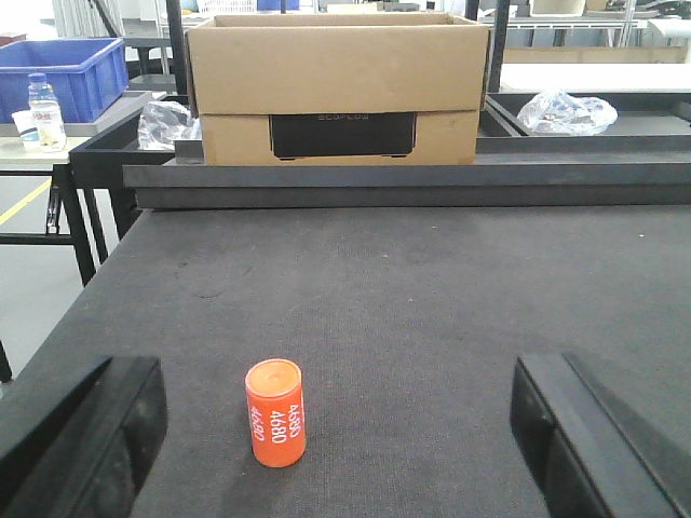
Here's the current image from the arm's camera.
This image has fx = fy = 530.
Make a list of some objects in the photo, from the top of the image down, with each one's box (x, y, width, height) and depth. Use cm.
1. cardboard box: [187, 13, 302, 152]; 84.3 cm
2. blue plastic crate: [0, 38, 128, 85]; 139.6 cm
3. clear plastic bottle: [29, 72, 38, 80]; 124.8 cm
4. clear plastic bag: [517, 91, 101, 45]; 159.5 cm
5. clear plastic bag: [138, 101, 63, 50]; 134.3 cm
6. white paper cup: [12, 110, 28, 40]; 130.2 cm
7. orange cylindrical container: [245, 358, 61, 109]; 41.4 cm

